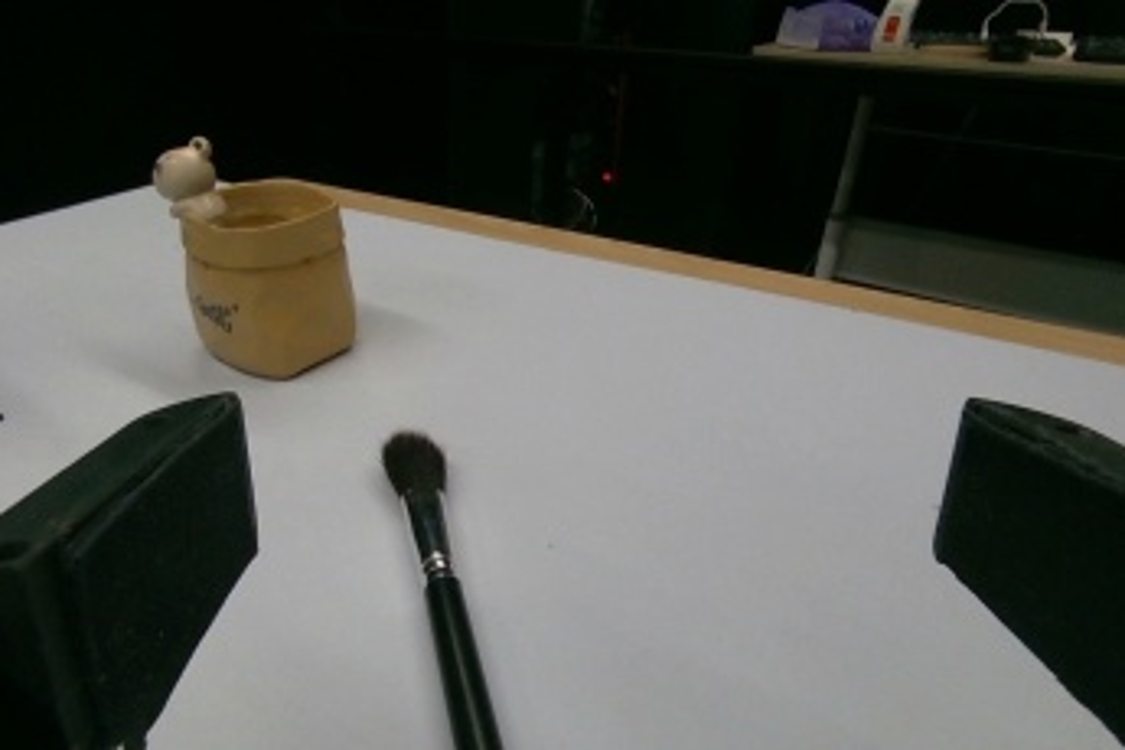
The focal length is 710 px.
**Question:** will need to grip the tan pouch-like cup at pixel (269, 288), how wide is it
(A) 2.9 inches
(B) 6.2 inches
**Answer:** A

